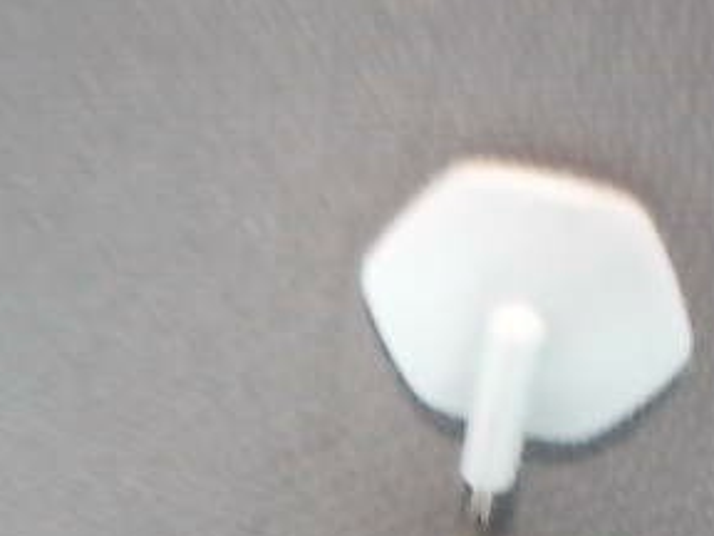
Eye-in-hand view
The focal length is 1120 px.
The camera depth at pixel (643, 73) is 9.4 cm.
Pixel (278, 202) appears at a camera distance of 11.2 cm.
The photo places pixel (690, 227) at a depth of 10.0 cm.
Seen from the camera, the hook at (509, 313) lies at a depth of 10.8 cm.
